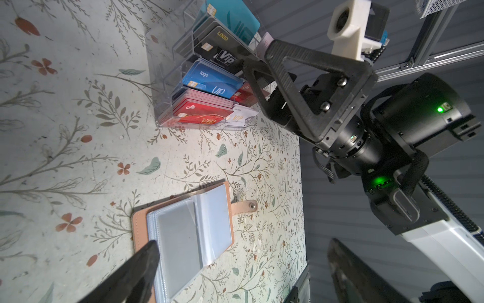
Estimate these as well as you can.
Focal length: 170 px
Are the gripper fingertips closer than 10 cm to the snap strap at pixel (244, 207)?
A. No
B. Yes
A
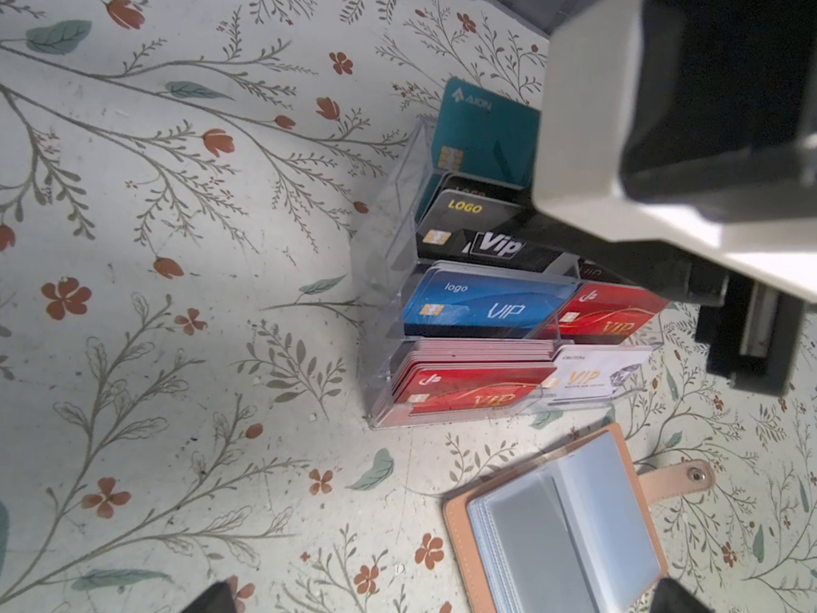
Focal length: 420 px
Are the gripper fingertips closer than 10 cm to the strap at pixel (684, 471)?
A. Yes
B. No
B
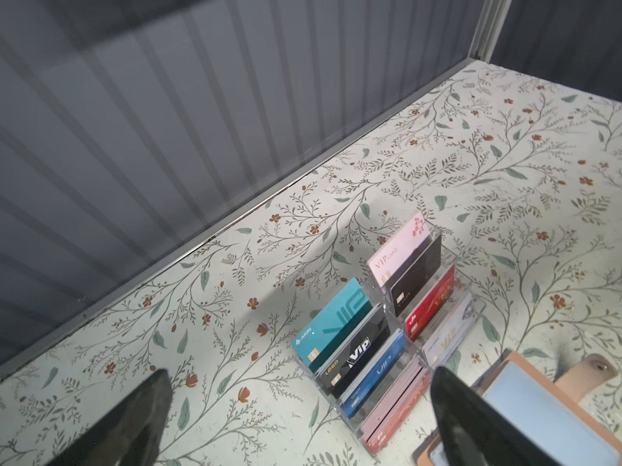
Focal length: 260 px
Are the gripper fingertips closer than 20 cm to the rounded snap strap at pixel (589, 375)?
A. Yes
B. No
B
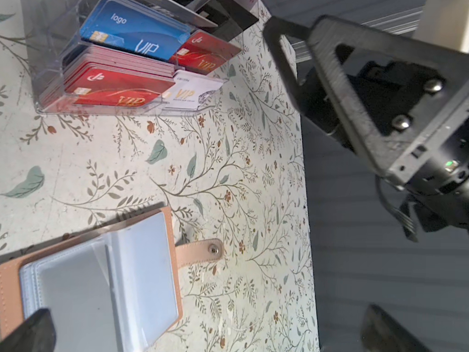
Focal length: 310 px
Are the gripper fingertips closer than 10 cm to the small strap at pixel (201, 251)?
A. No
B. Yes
A
